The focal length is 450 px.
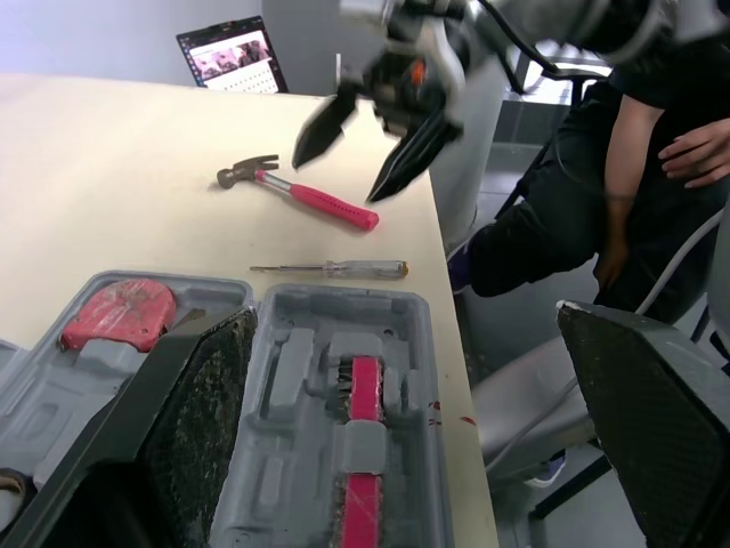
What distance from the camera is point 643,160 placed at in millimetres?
820

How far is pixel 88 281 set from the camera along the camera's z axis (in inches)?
12.88

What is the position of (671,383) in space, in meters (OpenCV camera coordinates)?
(0.045, 0.016, 0.066)

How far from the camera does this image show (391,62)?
293mm

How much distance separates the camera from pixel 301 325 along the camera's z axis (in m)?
0.307

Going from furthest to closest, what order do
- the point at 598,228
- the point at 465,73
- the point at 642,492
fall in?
the point at 598,228
the point at 465,73
the point at 642,492

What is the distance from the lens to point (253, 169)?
19.03 inches

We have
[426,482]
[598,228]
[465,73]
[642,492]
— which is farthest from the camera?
[598,228]

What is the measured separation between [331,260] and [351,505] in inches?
8.25

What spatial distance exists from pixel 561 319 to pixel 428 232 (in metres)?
0.319

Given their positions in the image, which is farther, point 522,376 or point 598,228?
point 598,228

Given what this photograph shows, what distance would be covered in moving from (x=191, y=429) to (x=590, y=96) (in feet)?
3.424

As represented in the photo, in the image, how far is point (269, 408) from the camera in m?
0.256

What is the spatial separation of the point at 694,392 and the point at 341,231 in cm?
36.7

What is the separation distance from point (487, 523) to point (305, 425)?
10.7 centimetres

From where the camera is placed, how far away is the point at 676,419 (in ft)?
0.213

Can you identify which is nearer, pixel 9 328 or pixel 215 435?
pixel 215 435

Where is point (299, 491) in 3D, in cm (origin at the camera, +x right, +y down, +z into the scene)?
(-3.5, 10.8, 22.5)

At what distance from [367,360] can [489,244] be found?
73.3 centimetres

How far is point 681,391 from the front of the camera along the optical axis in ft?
0.210

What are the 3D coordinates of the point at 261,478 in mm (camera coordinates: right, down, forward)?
(-55, 104, 228)

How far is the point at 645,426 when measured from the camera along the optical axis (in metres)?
0.073

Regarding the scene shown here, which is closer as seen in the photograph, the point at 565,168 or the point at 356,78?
the point at 356,78
